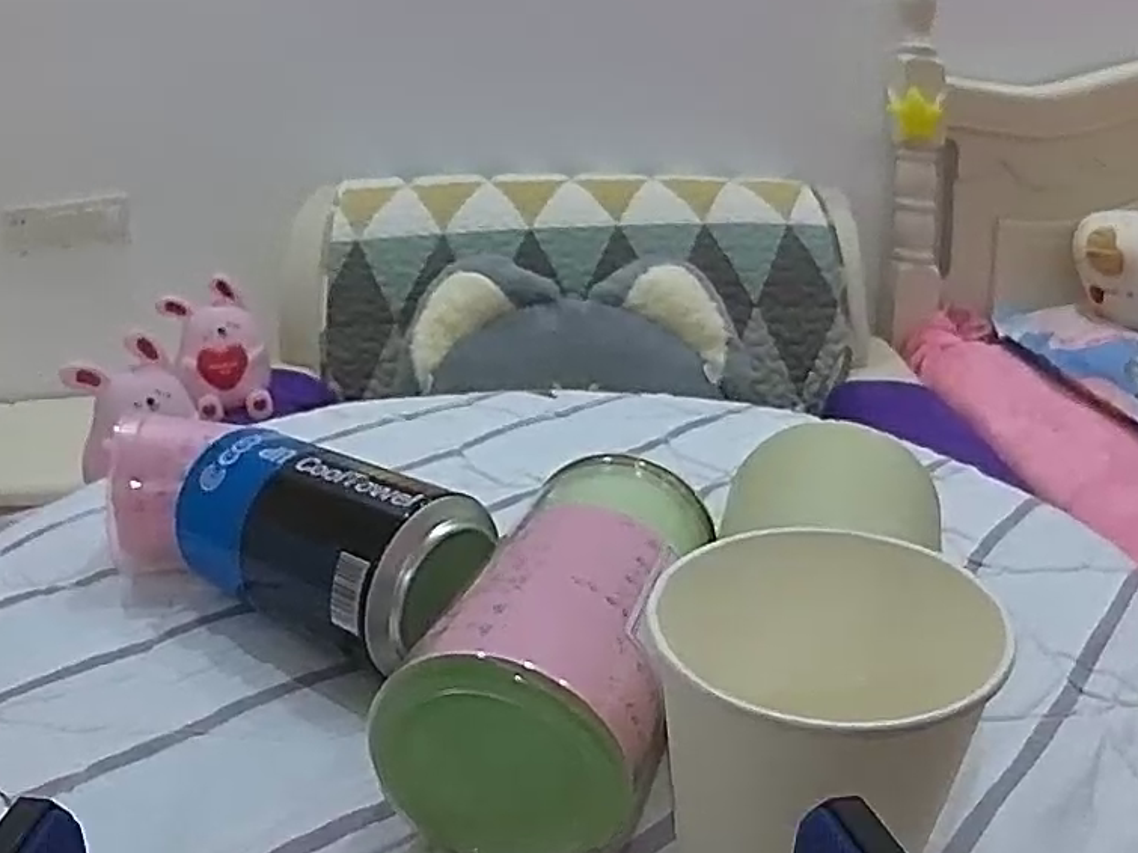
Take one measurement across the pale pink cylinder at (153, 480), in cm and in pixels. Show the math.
Real span ≈ 6.5 cm
Endpoints: (127, 571), (173, 416)
Apparent span = √((173 - 127)² + (571 - 416)²) = 162 px
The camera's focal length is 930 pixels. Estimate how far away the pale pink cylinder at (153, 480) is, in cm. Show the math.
Distance from the camera = focal length × real span / apparent span = 930 × 6.5 / 162 = 37.3 cm
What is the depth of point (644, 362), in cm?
97.6
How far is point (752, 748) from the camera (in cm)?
14.7
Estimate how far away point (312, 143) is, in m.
1.249
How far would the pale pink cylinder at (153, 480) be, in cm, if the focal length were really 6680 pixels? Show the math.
Distance from the camera = focal length × real span / apparent span = 6680 × 6.5 / 162 = 268.0 cm
